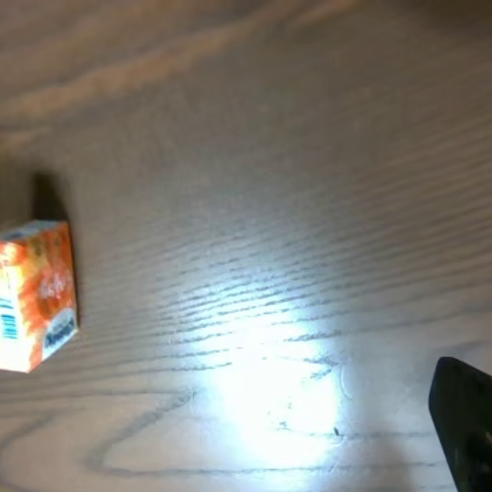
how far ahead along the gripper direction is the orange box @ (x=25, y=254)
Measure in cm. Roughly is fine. 13cm
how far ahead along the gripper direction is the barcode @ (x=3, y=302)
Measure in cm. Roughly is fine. 12cm
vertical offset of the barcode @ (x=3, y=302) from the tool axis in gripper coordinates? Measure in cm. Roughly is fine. down: 5cm
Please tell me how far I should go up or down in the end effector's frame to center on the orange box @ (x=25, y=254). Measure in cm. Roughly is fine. down: 3cm
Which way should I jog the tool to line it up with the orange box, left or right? left
